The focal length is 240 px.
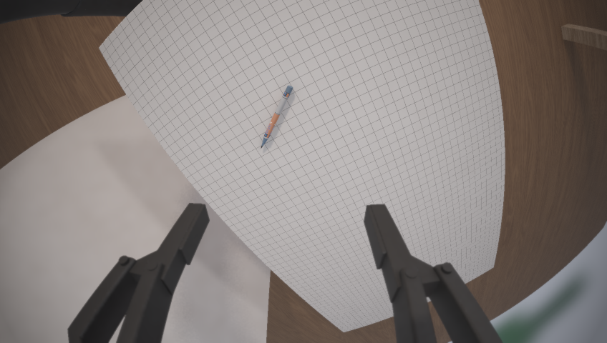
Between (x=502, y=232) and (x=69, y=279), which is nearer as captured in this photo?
(x=69, y=279)

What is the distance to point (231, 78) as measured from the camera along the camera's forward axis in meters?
0.301

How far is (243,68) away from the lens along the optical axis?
0.968 feet

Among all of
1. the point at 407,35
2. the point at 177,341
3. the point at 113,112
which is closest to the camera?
the point at 407,35

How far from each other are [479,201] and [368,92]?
36.2 cm

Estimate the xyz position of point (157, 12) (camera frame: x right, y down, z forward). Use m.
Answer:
(-0.200, -0.219, 0.242)

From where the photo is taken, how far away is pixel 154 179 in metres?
0.692

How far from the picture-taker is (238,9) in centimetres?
25.5

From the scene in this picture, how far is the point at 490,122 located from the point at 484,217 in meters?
0.248

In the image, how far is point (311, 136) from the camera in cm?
34.8

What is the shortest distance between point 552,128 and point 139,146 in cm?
225.2

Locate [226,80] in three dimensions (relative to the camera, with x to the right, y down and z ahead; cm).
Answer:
(-10.4, -12.3, 30.2)

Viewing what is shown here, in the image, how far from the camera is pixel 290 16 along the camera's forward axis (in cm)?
26.4

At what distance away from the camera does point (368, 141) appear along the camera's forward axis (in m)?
0.356

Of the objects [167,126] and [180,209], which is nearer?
[167,126]

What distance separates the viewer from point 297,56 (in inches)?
11.47

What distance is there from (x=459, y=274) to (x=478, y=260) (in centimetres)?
6.9

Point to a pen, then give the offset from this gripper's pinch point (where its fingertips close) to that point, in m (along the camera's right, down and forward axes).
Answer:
[277,113], offset (-0.026, -0.098, 0.206)
